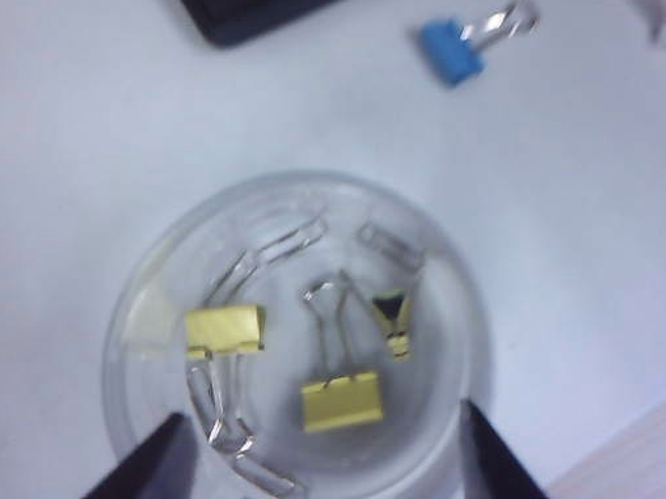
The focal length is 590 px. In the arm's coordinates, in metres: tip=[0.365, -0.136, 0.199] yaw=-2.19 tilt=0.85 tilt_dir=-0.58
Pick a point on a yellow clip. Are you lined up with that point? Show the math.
Yellow clip: at (234, 328)
Where the gripper would land if it went straight down: (366, 410)
Error right in the picture ≈ -0.046 m
Error up in the picture ≈ 0.025 m
Picture right, in the arm's axes = (cos(yaw), sin(yaw)) = (cos(-2.19), sin(-2.19)) = (-0.580, -0.814)
Picture up, in the arm's axes = (-sin(yaw), cos(yaw)) = (0.814, -0.580)
Move = error right * picture right + error up * picture up = -0.046 * (-0.580, -0.814) + 0.025 * (0.814, -0.580) = (0.047, 0.023) m
Target = tip + move = (0.365, -0.136) + (0.047, 0.023) = (0.412, -0.113) m
Distance to move = sqrt(0.047^2 + 0.023^2) = 0.052 m
Lined up (within 0.02 m)? 0.052 >= 0.02, so no
